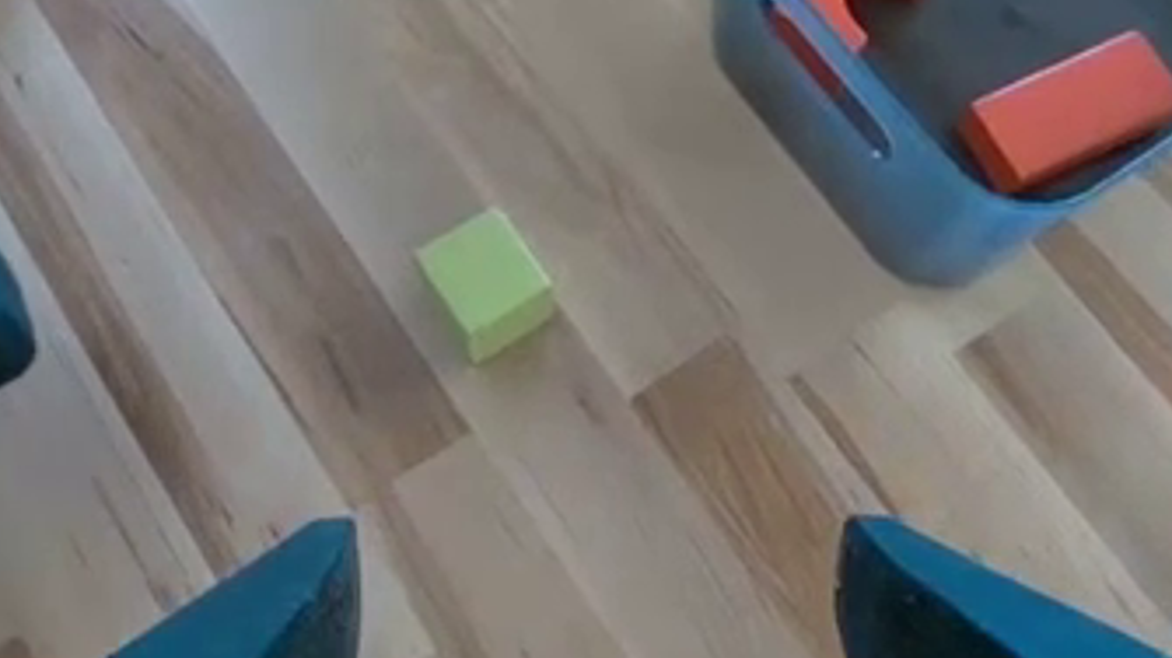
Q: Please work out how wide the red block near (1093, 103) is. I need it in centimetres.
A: 3.1cm
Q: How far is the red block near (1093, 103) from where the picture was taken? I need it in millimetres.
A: 345mm
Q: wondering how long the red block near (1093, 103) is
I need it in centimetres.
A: 6.7cm
